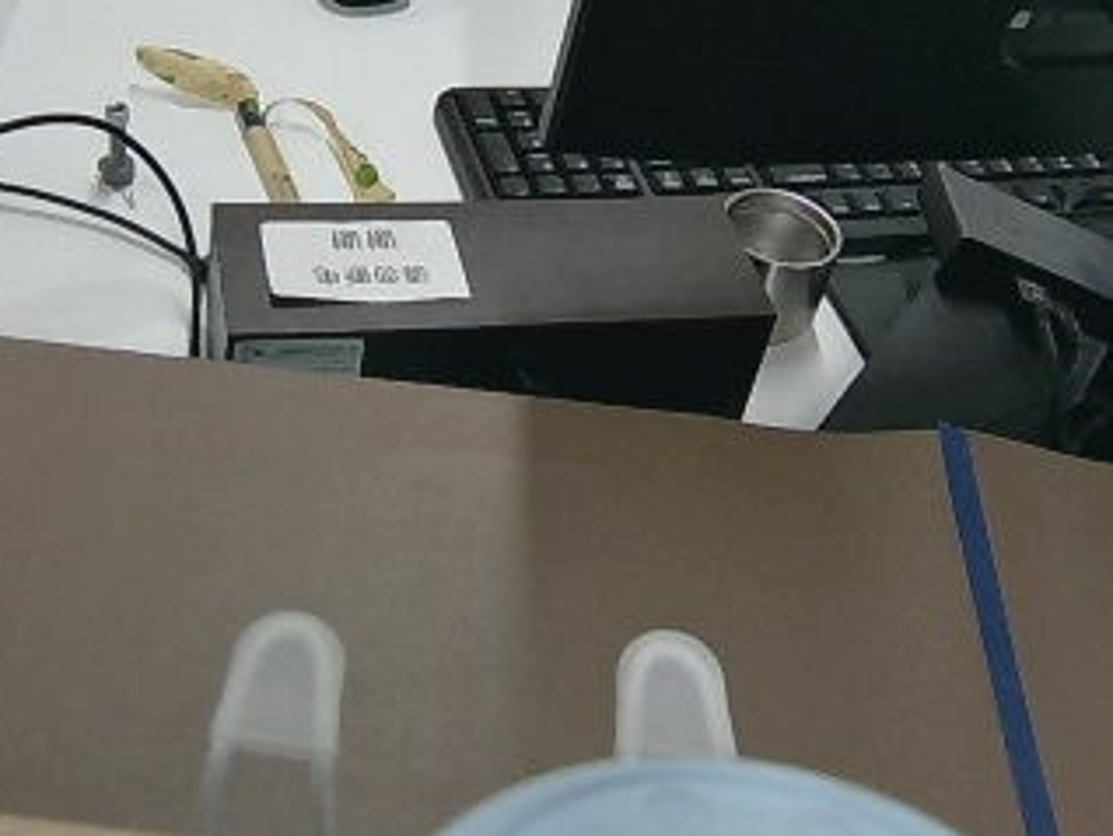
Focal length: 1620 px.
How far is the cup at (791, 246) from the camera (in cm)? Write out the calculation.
Actual size ~ 6.1 cm
Endpoints: (773, 191), (815, 313)
Size in the image = sqrt((815 - 773)**2 + (313 - 191)**2) = 129 px
Distance from the camera = focal length * actual size / size in the image = 1620 * 6.1 / 129 = 76.6 cm
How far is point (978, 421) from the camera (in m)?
0.685
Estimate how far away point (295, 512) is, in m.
0.500
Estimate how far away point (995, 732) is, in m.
0.481
